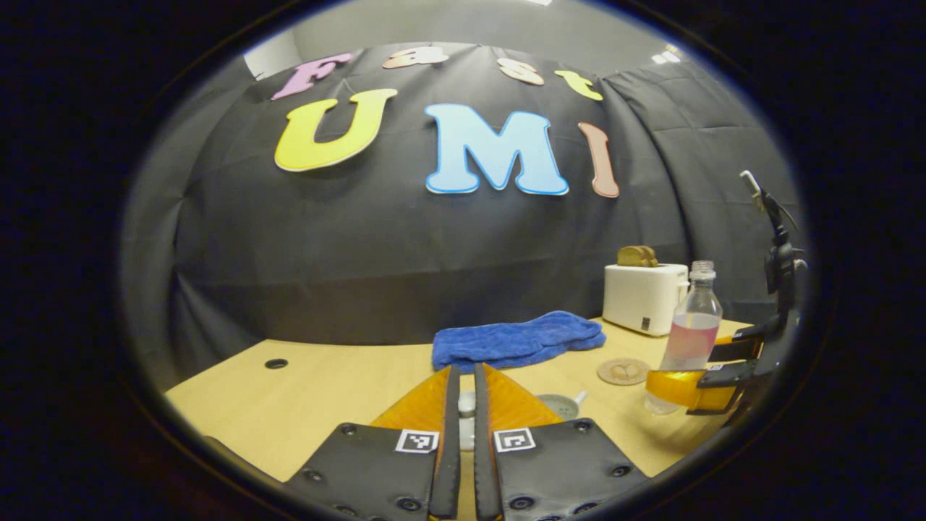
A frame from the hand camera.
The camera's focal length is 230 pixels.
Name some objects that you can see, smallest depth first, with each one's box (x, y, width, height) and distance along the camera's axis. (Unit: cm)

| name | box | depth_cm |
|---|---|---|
| round wooden coaster | [598, 358, 52, 28] | 28.6 |
| white toaster | [603, 264, 86, 72] | 41.5 |
| yellow letter U | [275, 89, 123, 82] | 42.2 |
| blue towel | [432, 311, 174, 62] | 44.7 |
| blue letter M | [425, 104, 144, 91] | 52.7 |

